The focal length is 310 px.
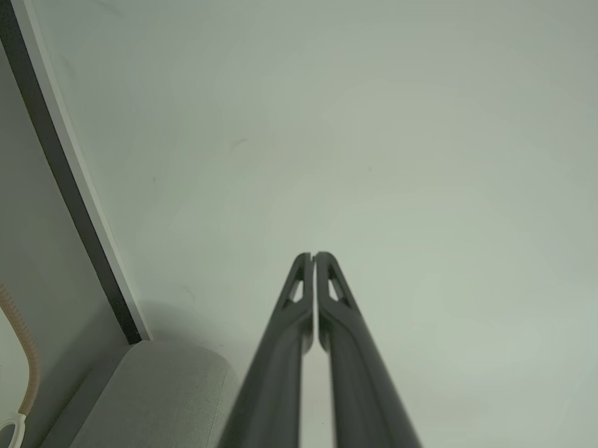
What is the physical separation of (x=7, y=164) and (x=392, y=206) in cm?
69.2

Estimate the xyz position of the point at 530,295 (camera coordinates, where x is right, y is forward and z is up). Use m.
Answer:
(0.564, 0.705, -0.174)

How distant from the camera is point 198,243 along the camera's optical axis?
2.204 feet

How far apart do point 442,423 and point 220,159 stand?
111.8cm

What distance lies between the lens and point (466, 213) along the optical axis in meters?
0.614

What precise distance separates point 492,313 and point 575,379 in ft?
1.419

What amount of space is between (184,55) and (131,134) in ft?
0.575

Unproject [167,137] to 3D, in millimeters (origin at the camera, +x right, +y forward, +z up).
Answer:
(-238, 562, 157)

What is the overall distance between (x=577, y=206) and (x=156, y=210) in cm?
86.8

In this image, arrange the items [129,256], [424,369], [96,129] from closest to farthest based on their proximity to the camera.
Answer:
[96,129] → [129,256] → [424,369]

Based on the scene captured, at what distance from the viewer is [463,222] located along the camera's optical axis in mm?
624

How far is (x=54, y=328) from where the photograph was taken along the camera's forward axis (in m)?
0.592

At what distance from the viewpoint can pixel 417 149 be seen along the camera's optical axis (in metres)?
0.559

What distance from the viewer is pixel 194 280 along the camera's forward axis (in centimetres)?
72.2

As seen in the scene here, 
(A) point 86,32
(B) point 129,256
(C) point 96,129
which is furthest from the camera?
(B) point 129,256

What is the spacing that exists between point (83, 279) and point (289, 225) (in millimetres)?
482

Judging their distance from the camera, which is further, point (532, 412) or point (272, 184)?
point (532, 412)

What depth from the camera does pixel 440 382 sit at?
88.2 cm

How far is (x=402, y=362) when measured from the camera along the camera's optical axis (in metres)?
0.846

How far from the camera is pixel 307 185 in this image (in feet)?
1.960

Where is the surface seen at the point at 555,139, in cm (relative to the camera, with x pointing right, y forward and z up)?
(46.9, 53.4, 15.5)

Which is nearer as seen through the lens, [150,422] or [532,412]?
[150,422]
